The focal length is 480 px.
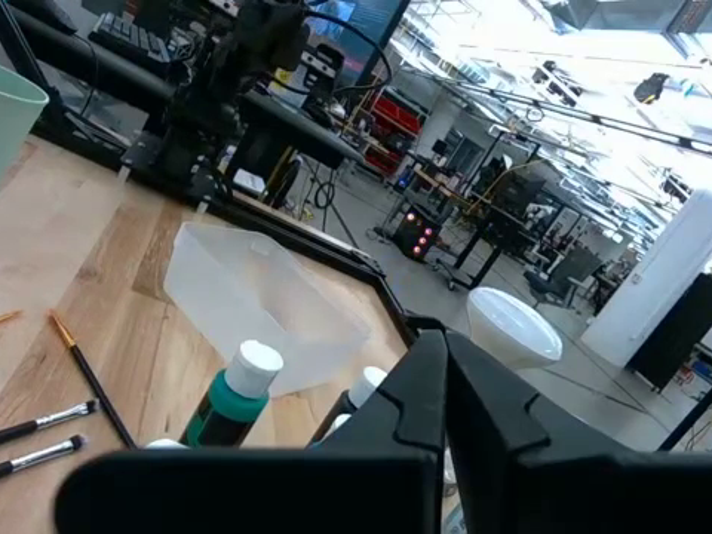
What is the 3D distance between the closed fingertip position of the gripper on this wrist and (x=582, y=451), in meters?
0.053

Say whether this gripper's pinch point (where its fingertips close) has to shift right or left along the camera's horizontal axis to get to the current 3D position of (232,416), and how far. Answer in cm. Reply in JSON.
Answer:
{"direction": "left", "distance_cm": 8.9}

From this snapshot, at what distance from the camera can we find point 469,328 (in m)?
0.415

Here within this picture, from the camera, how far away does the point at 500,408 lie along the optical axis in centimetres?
6.8

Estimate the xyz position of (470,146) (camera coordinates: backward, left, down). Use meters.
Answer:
(-5.375, -1.313, -1.376)

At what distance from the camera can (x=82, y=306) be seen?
0.401 meters

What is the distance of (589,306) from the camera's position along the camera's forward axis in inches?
201.32

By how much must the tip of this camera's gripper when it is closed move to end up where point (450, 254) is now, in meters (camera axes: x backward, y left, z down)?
(-5.238, -1.046, -0.161)

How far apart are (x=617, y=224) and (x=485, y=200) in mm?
1641

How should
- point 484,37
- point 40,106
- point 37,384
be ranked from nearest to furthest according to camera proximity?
point 37,384 → point 40,106 → point 484,37

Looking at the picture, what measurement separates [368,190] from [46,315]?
17.072 ft

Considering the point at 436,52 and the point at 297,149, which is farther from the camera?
the point at 436,52

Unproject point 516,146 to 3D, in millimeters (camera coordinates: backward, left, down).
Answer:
(-5470, -1885, -1415)

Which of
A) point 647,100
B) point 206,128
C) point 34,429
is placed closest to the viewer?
point 34,429

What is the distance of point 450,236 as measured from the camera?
5.401m

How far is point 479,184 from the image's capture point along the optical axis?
525.1 cm

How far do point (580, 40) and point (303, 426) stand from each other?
5949 mm

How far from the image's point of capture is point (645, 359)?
4580mm

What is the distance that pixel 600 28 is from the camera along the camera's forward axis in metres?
4.675

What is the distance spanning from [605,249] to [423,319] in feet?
16.850

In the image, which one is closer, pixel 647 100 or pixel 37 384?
pixel 37 384

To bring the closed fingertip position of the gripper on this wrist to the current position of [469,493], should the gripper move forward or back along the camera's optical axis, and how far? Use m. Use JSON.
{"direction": "back", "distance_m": 0.028}

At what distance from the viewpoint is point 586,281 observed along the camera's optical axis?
5142mm

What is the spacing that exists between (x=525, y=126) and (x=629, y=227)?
1653 millimetres

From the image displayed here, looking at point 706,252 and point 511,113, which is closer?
point 706,252

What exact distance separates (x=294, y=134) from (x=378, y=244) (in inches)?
152.63

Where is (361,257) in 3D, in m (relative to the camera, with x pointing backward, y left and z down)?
(-0.894, -0.012, -0.018)
